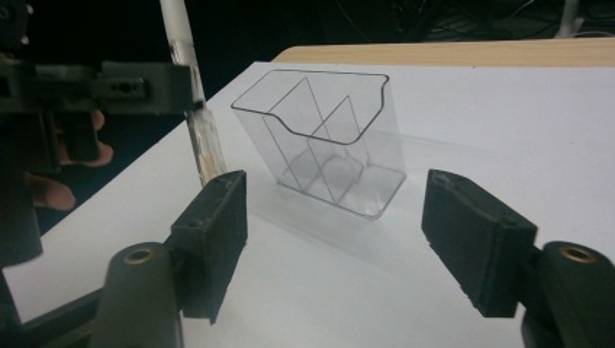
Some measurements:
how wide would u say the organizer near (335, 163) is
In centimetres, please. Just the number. 13.0
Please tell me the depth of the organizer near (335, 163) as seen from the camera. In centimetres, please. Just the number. 23.2
